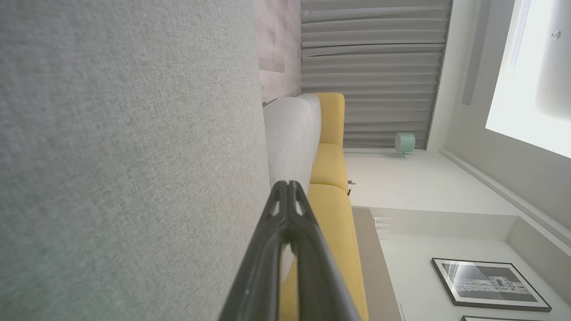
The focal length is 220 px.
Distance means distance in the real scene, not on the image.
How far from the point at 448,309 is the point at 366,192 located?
3.831 feet

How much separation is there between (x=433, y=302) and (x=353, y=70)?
308.7 cm

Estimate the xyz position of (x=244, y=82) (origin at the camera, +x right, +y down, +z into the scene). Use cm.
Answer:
(-5.0, -10.8, 26.9)

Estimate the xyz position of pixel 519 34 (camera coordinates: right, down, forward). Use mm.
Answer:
(2314, -1335, 1984)

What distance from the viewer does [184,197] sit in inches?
6.17

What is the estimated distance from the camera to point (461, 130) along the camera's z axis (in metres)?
2.99

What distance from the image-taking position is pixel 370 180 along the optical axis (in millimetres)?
2548

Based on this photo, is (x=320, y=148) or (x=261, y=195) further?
(x=320, y=148)

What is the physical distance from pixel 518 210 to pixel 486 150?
961mm

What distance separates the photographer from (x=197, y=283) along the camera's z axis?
0.17 meters

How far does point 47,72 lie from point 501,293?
2.16m

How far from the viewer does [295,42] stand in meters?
2.78

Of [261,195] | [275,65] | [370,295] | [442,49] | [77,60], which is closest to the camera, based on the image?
[77,60]

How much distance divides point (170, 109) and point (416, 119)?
3.99 m

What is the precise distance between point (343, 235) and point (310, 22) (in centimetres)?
321.9

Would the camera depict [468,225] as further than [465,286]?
Yes

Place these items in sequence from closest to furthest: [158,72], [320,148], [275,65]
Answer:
[158,72] → [275,65] → [320,148]

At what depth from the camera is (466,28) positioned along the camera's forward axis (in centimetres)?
277.1

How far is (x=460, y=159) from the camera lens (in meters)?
2.97

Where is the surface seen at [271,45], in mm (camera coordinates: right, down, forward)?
(-106, -988, 1710)

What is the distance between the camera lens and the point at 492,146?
242.5 cm

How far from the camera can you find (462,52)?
9.470 feet
